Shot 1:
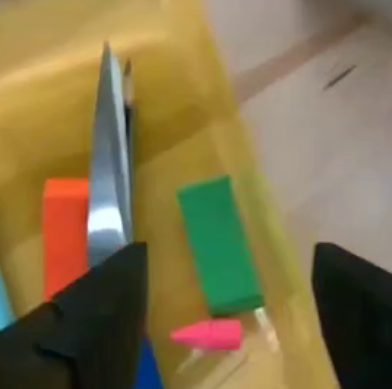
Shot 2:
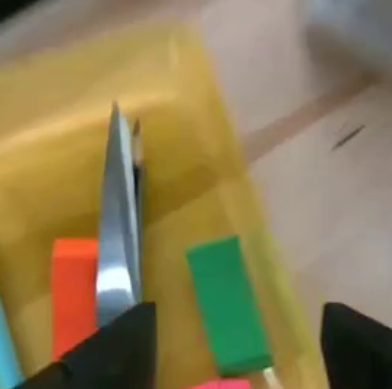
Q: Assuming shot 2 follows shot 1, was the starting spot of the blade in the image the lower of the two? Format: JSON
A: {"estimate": "no"}
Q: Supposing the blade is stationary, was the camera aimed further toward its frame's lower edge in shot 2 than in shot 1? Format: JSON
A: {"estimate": "no"}
